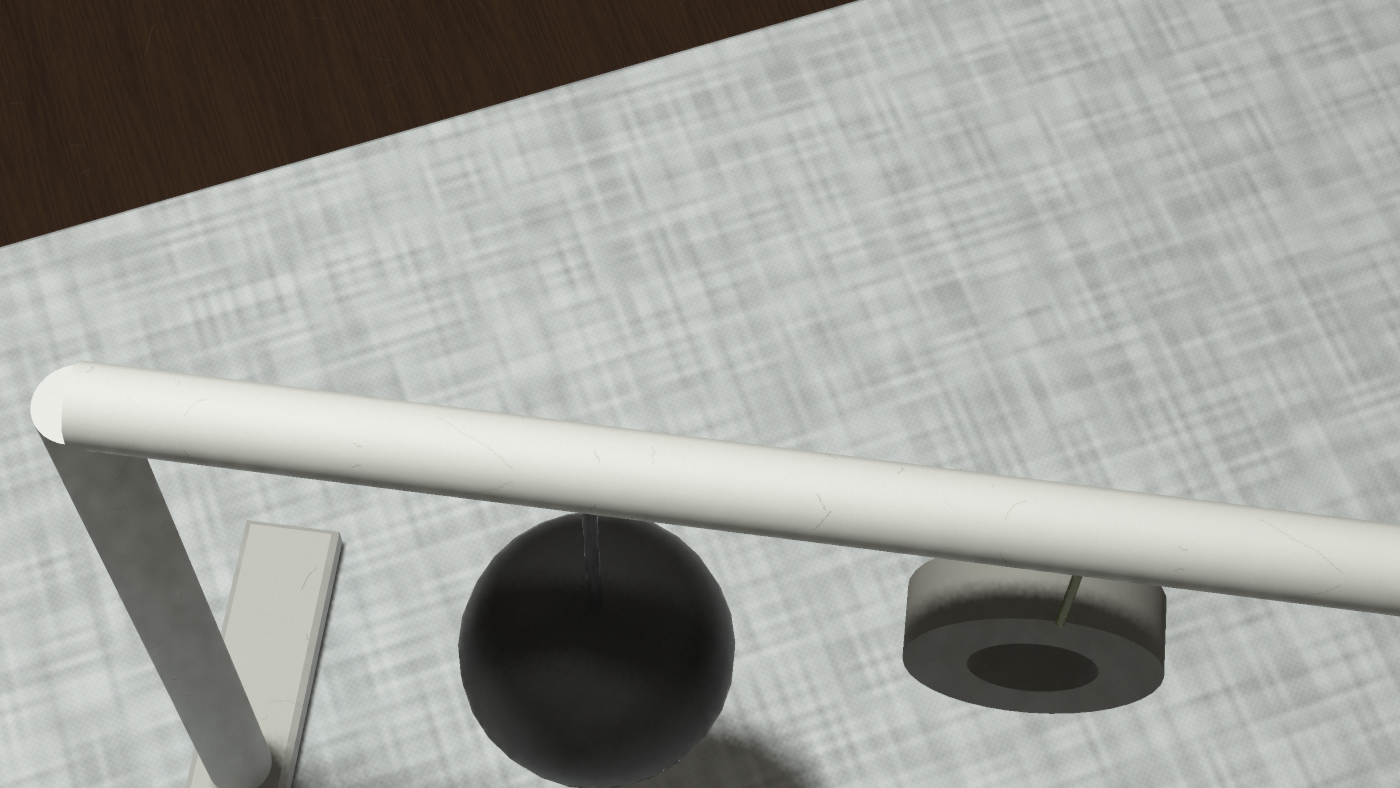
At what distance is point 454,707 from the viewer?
813 millimetres

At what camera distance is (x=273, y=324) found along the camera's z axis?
34.34 inches

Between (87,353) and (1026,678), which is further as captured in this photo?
(87,353)

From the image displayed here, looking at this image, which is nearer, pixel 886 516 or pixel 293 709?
pixel 886 516

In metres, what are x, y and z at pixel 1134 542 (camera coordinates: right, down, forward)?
(0.092, 0.031, 0.551)

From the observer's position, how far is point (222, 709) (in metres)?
0.73

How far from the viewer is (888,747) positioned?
31.85 inches

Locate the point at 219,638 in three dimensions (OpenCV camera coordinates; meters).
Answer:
(-0.129, 0.065, 0.699)

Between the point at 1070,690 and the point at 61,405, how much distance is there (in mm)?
254

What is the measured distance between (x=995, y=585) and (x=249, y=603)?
0.29 meters

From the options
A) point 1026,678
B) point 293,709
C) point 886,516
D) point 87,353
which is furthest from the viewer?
point 87,353

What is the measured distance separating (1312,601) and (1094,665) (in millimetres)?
95

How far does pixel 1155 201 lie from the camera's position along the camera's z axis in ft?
2.94

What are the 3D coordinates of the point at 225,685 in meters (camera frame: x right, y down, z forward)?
(-0.130, 0.080, 0.717)

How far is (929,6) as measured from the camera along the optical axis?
0.93 meters

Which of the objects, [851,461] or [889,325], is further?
[889,325]

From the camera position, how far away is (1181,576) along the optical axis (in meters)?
0.55

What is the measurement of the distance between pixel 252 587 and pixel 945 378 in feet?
0.78

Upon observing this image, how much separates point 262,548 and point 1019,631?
0.30m

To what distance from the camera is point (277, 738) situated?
0.80 meters

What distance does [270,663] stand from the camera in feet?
2.65

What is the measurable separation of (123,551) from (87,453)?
0.178ft

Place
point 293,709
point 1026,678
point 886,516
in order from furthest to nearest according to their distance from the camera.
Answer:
point 293,709 → point 1026,678 → point 886,516
